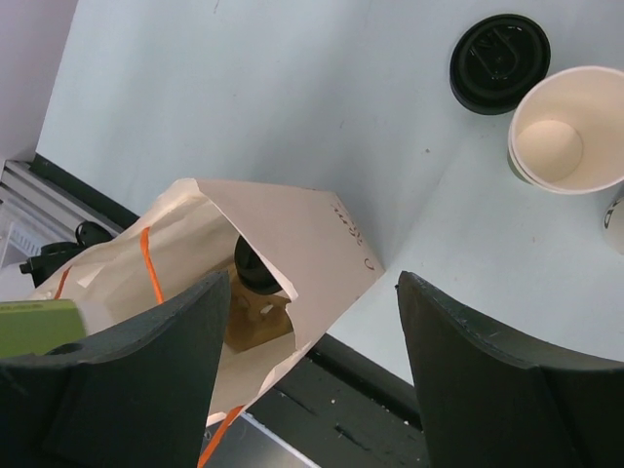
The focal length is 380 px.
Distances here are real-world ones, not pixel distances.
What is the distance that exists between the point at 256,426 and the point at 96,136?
49.3cm

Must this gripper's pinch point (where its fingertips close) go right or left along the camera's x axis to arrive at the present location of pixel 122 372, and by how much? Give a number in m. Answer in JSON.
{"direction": "left", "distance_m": 0.034}

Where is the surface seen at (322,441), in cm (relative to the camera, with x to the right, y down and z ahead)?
(0.7, 26.2, 48.4)

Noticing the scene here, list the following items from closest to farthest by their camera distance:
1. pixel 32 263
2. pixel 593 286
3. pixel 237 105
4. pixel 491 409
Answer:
pixel 491 409, pixel 593 286, pixel 32 263, pixel 237 105

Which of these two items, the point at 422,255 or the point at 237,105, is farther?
the point at 237,105

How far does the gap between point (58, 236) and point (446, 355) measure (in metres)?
0.69

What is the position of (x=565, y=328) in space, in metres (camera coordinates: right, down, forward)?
(0.255, 0.094, 0.387)

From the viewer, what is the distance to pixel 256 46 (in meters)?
0.48

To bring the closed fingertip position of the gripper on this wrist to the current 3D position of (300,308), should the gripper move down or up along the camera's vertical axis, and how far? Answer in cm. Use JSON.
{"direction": "down", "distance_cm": 2.3}

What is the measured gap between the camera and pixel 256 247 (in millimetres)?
210

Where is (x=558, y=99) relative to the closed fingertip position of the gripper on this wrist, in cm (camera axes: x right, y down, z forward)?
(19.7, -12.7, 15.5)

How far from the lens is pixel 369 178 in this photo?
0.45m

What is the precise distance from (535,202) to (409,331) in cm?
32.6

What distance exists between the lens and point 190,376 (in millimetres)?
104

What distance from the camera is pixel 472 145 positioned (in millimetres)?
405

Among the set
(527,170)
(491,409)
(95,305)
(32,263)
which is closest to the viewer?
(491,409)

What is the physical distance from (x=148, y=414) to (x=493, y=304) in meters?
0.40

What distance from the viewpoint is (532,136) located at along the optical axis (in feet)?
1.21

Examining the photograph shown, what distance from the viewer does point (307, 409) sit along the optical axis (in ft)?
1.60

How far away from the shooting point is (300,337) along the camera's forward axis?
0.20m

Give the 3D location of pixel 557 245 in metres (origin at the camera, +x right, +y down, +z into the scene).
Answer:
(0.245, 0.009, 0.385)

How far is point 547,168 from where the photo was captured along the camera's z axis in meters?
0.37

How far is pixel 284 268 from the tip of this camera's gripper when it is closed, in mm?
70

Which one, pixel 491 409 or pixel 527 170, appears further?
pixel 527 170

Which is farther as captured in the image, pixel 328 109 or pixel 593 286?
pixel 328 109

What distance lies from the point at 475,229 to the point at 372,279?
0.13m

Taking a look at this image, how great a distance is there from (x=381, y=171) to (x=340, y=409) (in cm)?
29.7
